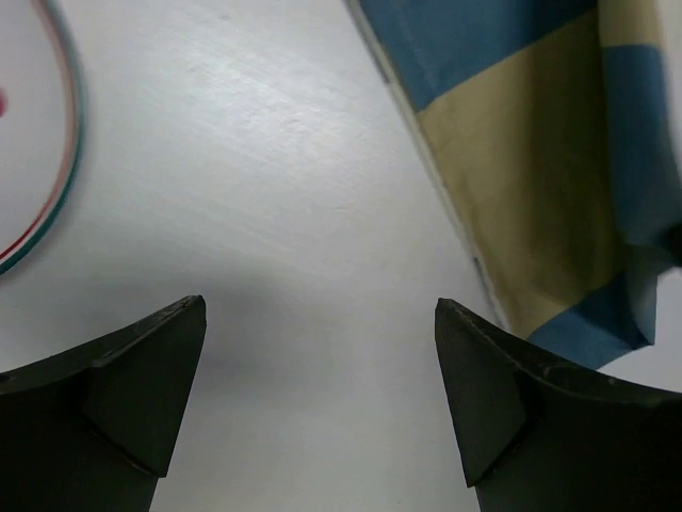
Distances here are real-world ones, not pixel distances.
Between pixel x=35, y=156 and pixel x=375, y=485, the distance is 0.307 metres.
The camera sees pixel x=98, y=350 at a depth of 0.094 metres.
The estimated distance from pixel x=98, y=350 to pixel x=619, y=340 is 0.371 metres.
